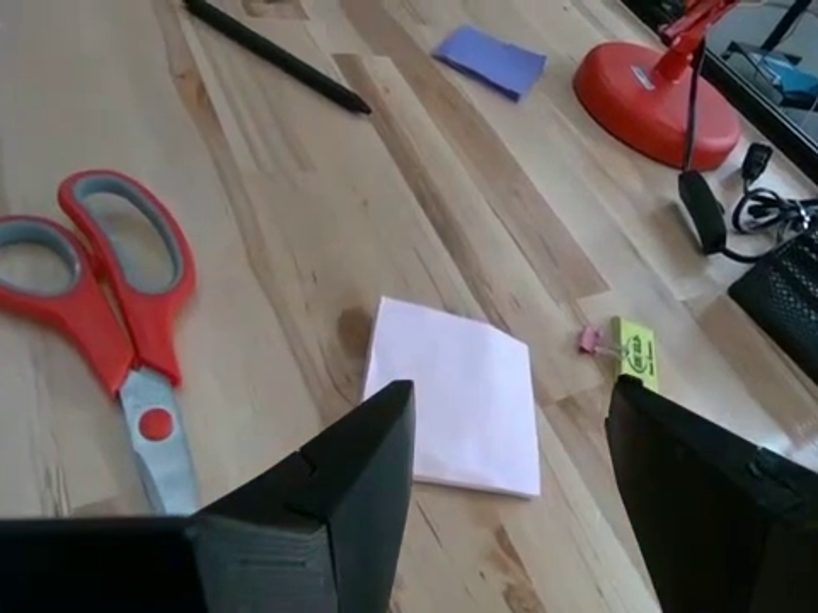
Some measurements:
Where should a robot be, left or right of the thin dark pen at (253, 41), to pull it away from the side edge of the picture it's nearest? Right
A list sorted from nearest to farthest from the camera puts the thin dark pen at (253, 41) before the scissors at (126, 348). Is that order wrong or correct? Wrong
To spot the scissors at (126, 348) near the beginning of an edge-to-edge sweep of the photo, should the sweep begin at the left or right edge? Left
After exchanging the positions of the scissors at (126, 348) and the thin dark pen at (253, 41), would the camera see the thin dark pen at (253, 41) as the more distant of the two? No
To centre the thin dark pen at (253, 41) in the frame, would a right or left pan of the camera help? Left
